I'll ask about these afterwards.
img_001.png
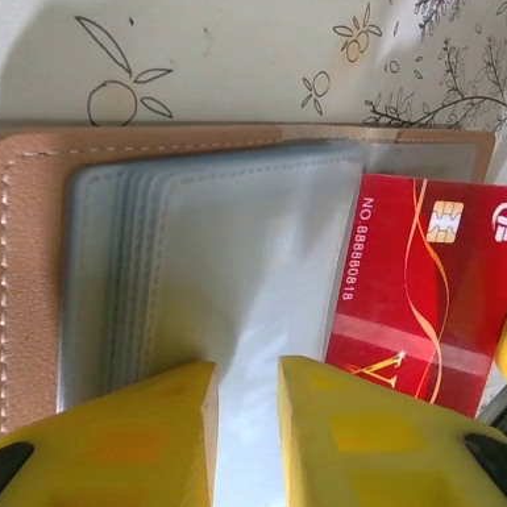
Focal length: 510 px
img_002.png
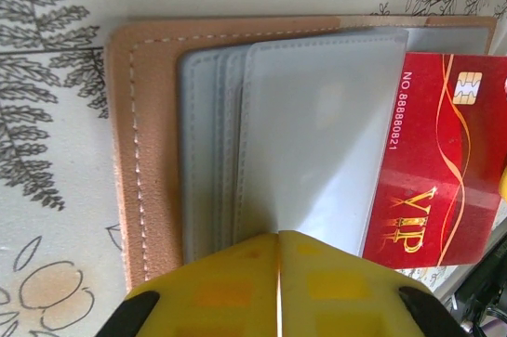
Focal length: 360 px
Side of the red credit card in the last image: right.
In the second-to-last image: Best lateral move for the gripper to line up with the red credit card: right.
